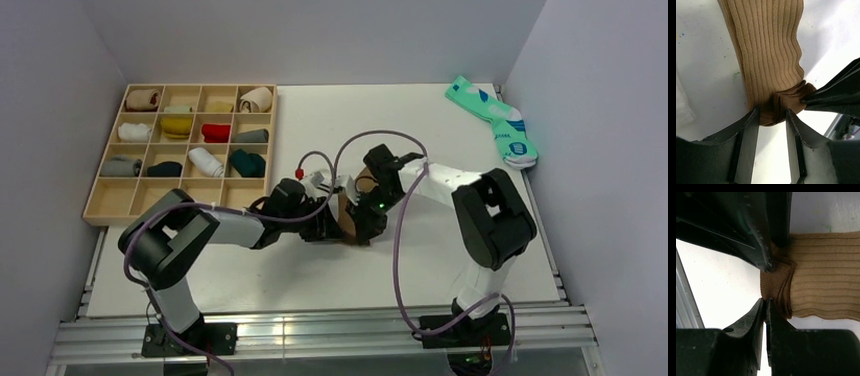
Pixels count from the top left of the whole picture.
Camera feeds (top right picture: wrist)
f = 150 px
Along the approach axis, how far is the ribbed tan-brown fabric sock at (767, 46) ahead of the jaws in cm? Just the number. 4.4
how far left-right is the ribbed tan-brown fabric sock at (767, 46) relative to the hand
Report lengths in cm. 0.5 to the left
